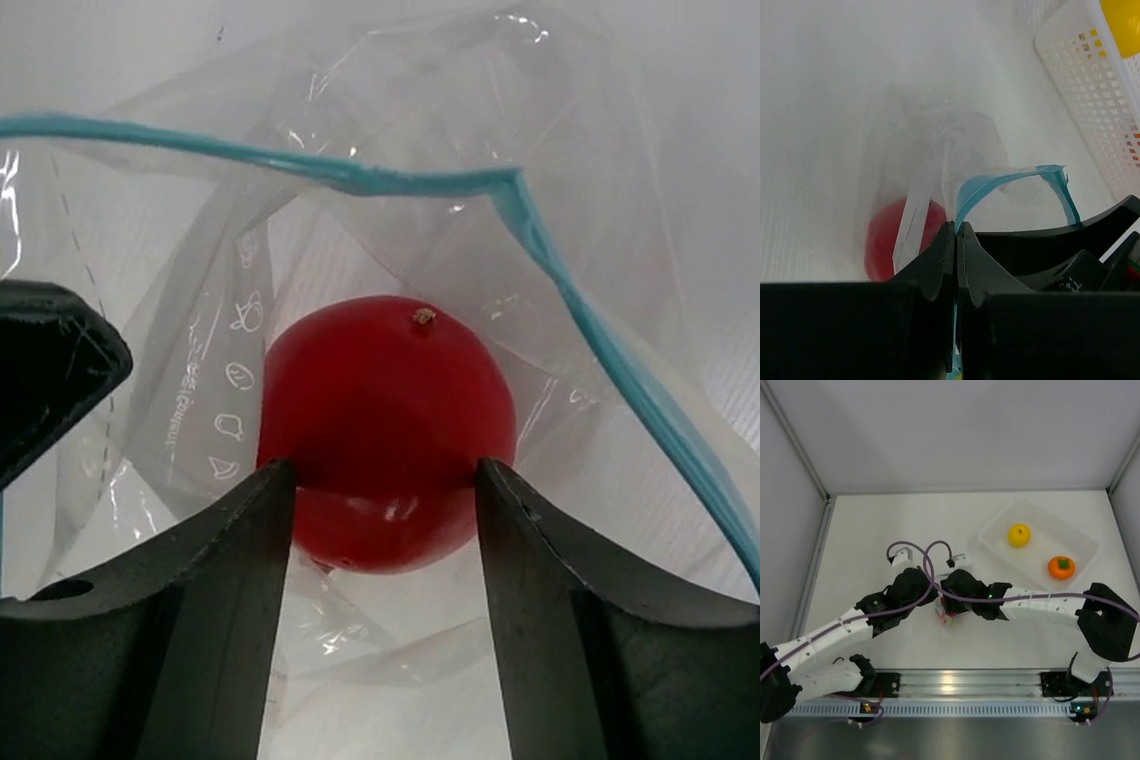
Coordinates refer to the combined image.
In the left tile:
Distance (the bag at (x=415, y=95), the red fruit at (x=387, y=428)): 120 millimetres
farther target (point (x=415, y=53), the red fruit at (x=387, y=428)): point (x=415, y=53)
point (x=408, y=338) z-depth: 149 millimetres
far object the bag at (x=415, y=95) vs point (x=135, y=181): point (x=135, y=181)
point (x=86, y=233)-point (x=497, y=57) closer to camera: point (x=497, y=57)
